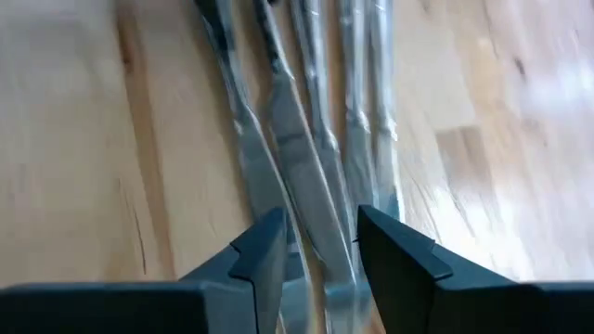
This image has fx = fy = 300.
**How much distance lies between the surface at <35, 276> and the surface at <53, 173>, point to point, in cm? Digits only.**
3.9

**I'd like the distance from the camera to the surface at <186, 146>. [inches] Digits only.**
5.4

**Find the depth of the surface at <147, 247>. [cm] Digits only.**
12.6

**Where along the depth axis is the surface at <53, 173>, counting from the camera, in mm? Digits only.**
117

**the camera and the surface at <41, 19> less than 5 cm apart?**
Nope.

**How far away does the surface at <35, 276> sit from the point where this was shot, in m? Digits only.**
0.111

